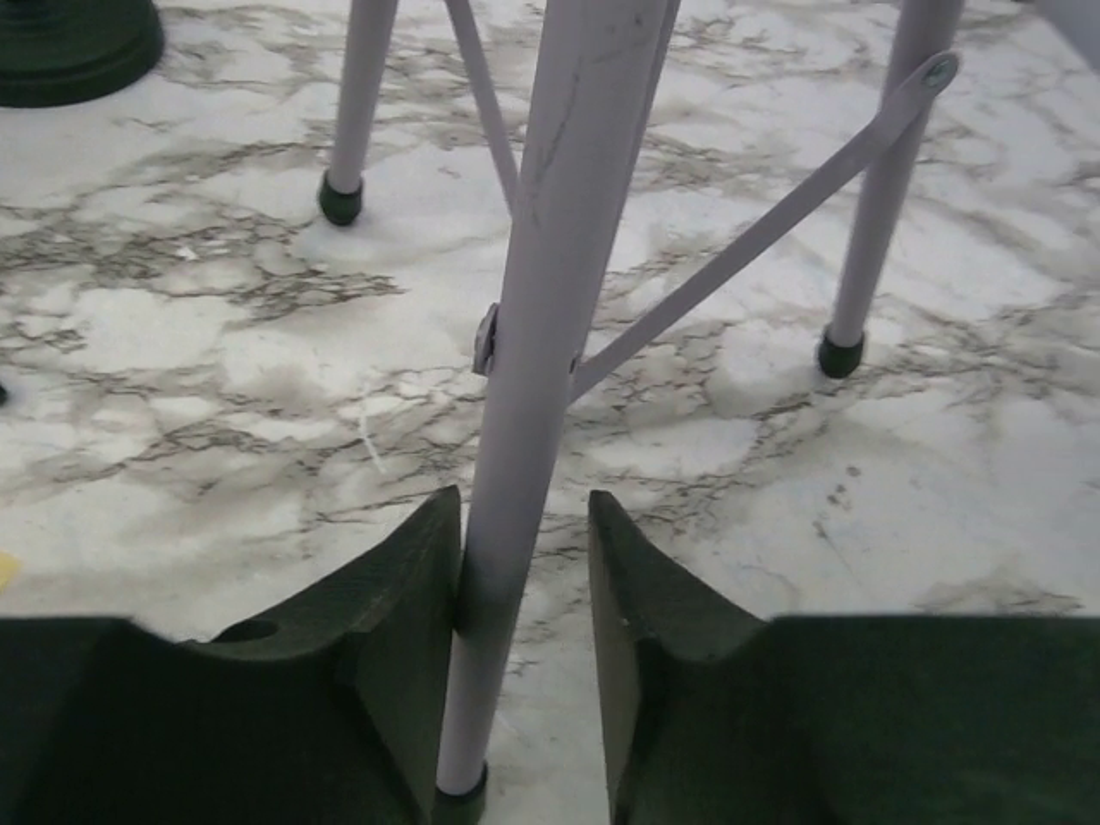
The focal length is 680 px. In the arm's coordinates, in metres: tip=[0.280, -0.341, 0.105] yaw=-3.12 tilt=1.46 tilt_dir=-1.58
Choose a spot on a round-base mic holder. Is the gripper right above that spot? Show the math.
Round-base mic holder: at (66, 50)
Going straight down, the gripper lands at: (525, 506)
Offset right in the image ≈ -0.212 m
Offset up in the image ≈ 0.253 m
Image right, in the arm's axes = (cos(yaw), sin(yaw)) = (cos(-3.12), sin(-3.12)) = (-1.000, -0.022)
Image up, in the arm's axes = (-sin(yaw), cos(yaw)) = (0.022, -1.000)
Move = offset right · image right + offset up · image up = -0.212 · (-1.000, -0.022) + 0.253 · (0.022, -1.000) = (0.218, -0.248) m
Target = tip + move = (0.280, -0.341) + (0.218, -0.248) = (0.498, -0.589) m
Distance to move = √(0.218² + (-0.248)²) = 0.330 m
Lined up (within 0.02 m)? 0.330 ≥ 0.02, so no
